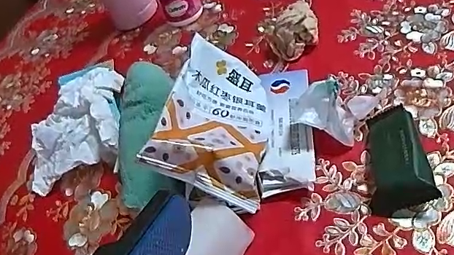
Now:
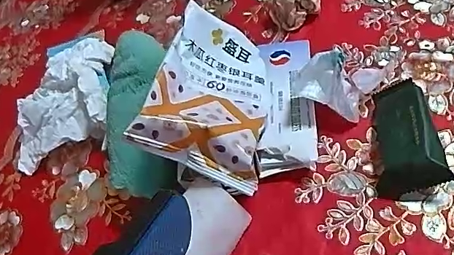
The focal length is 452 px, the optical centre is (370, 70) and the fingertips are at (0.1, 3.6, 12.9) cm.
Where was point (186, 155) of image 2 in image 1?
[194, 176]
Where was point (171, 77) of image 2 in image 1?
[180, 105]
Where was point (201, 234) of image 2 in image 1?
[206, 247]
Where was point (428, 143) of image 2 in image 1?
[417, 164]
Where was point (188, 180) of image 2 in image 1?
[196, 199]
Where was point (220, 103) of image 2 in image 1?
[224, 129]
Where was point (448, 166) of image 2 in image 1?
[436, 185]
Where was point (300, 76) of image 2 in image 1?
[298, 103]
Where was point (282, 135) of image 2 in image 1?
[282, 159]
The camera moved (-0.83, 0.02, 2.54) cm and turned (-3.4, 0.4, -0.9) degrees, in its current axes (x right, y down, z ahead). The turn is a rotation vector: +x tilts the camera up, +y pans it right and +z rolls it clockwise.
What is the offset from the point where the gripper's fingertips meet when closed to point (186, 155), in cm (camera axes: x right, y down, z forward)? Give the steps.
In image 1: (194, 176)
Lens distortion: too large to triangulate
Depth: about 25.6 cm
Right of the camera: about -11.2 cm
Down from the camera: about 5.2 cm
From the fingertips = (right, down, depth) - fingertips = (-11.2, 5.2, 25.6) - (0.1, 3.6, 12.9) = (-11.3, 1.6, 12.7) cm
Between the fingers? no
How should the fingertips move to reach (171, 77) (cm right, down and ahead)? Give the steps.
In image 1: (180, 105)
Lens distortion: too large to triangulate
Depth: about 27.0 cm
Right of the camera: about -12.8 cm
Down from the camera: about 0.4 cm
From the fingertips = (right, down, depth) - fingertips = (-12.8, 0.4, 27.0) - (0.1, 3.6, 12.9) = (-12.9, -3.2, 14.1) cm
Between the fingers? no
